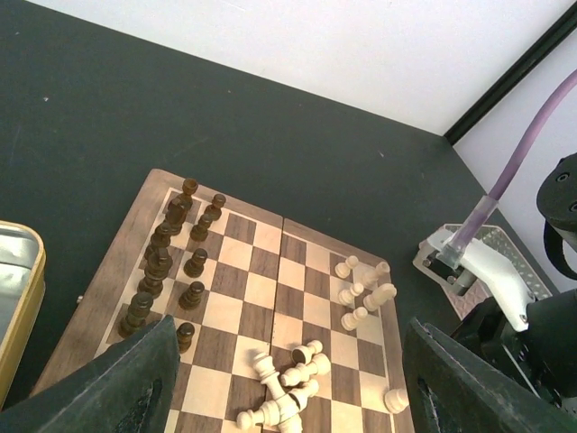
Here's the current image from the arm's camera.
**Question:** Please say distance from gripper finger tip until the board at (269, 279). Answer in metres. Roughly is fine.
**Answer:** about 0.23 metres

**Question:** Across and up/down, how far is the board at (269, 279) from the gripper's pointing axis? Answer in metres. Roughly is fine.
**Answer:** 0.02 metres left and 0.12 metres down

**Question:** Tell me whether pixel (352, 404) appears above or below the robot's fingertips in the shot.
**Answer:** below

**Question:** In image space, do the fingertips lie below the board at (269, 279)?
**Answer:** yes

